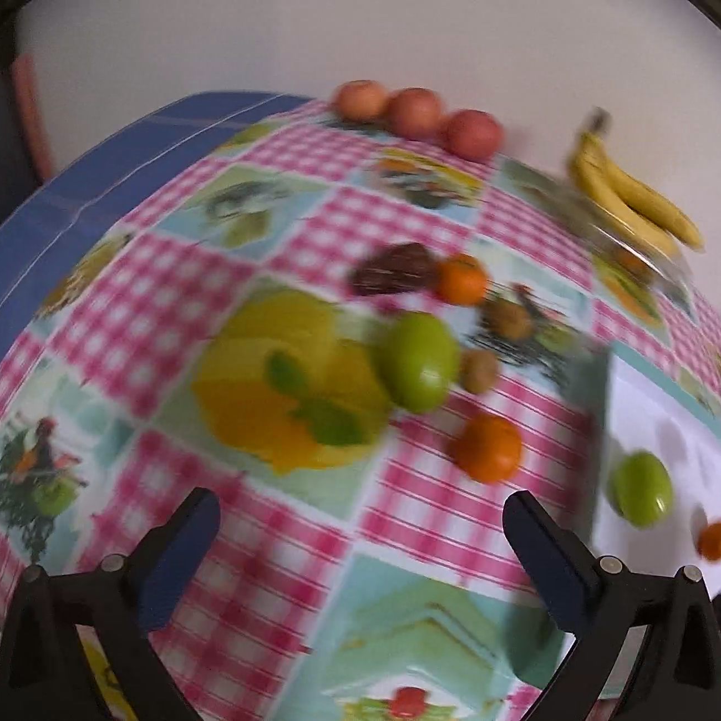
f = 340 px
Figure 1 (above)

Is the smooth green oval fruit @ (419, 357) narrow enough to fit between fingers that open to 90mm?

yes

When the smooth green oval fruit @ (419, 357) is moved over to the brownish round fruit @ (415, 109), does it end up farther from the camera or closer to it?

farther

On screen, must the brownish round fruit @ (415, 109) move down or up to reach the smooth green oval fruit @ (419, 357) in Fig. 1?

down

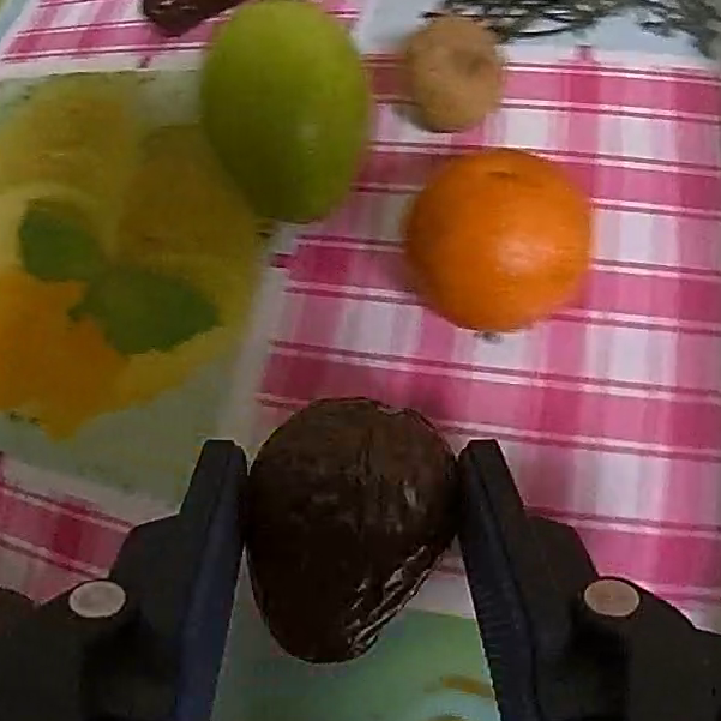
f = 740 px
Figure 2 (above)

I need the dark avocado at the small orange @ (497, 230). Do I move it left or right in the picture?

right

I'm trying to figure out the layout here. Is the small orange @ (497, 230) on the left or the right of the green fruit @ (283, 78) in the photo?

right

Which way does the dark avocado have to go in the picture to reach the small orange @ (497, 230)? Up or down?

up

